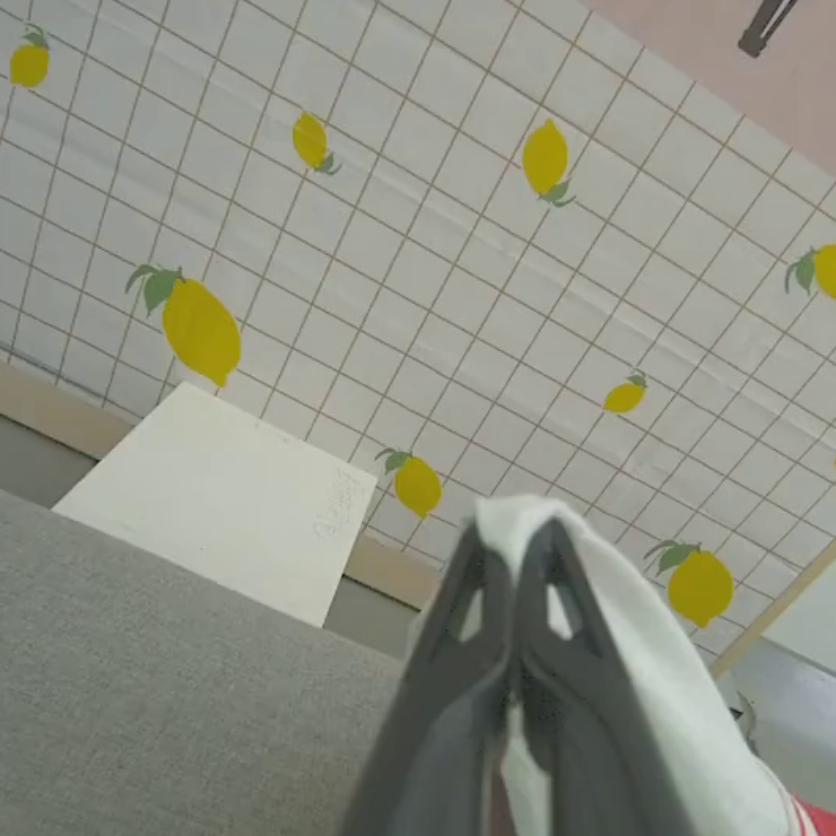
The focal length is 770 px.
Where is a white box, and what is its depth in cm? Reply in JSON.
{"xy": [222, 501], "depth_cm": 66.2}
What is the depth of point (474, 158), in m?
0.639
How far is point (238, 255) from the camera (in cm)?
69.0
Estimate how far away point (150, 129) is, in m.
0.638
